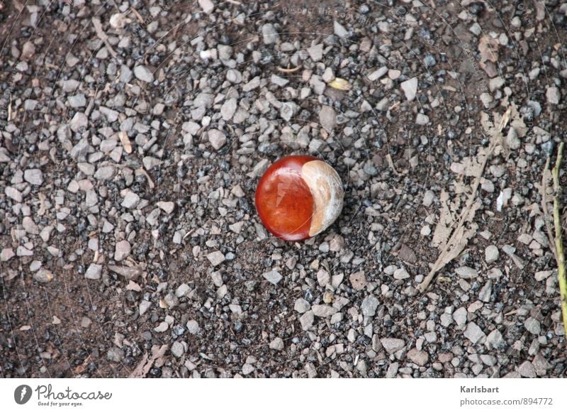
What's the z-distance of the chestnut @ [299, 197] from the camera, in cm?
Approximately 28.8 cm.
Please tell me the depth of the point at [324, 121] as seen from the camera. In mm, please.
The camera is 309 mm from the point at [324, 121].
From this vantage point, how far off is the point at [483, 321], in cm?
The camera is 30.1 cm from the point at [483, 321].
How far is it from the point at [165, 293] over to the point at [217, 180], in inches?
1.8 in
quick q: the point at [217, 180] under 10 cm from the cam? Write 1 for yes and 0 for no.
0
